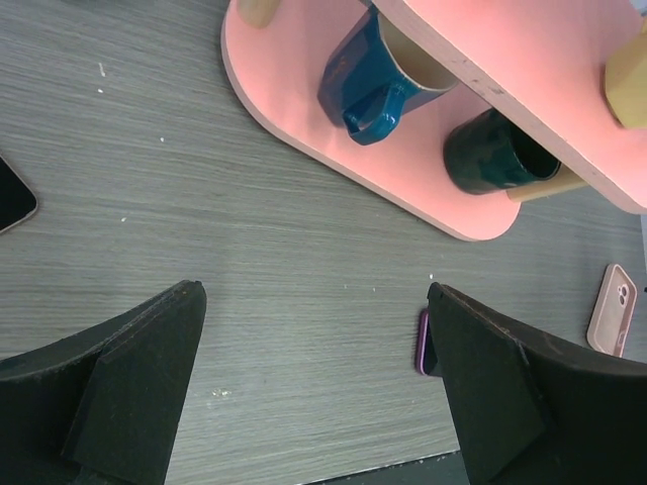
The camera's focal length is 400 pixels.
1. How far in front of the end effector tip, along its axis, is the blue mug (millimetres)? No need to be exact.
~187 millimetres
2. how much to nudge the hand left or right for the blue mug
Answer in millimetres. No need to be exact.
right: 44 millimetres
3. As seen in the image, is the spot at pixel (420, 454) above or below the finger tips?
below
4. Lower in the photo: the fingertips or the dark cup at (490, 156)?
the fingertips
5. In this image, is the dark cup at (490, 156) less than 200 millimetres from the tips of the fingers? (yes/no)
no
